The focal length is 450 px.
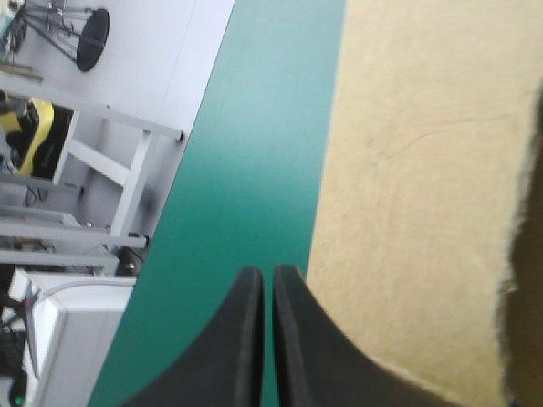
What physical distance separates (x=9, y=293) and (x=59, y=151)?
63.97 inches

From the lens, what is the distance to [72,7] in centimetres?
357.7

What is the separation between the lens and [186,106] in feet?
7.831

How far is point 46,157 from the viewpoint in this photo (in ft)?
10.770

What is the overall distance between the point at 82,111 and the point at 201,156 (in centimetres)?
157.7

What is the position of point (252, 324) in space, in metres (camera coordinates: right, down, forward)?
(-0.004, 0.023, 0.088)

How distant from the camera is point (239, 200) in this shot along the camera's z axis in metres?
0.542

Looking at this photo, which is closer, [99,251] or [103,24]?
[99,251]

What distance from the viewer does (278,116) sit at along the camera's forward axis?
51.4 centimetres

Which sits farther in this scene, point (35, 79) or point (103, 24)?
point (35, 79)

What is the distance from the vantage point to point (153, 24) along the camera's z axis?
2758mm

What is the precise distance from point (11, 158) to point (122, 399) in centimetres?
339.4

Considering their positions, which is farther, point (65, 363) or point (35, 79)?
point (35, 79)

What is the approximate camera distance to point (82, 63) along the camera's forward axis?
3.404 meters

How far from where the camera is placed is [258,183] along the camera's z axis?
523 millimetres

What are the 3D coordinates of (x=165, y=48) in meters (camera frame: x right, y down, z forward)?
(-0.624, -0.915, 2.622)

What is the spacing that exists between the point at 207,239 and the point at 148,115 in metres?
2.235

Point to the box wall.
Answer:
[412, 213]
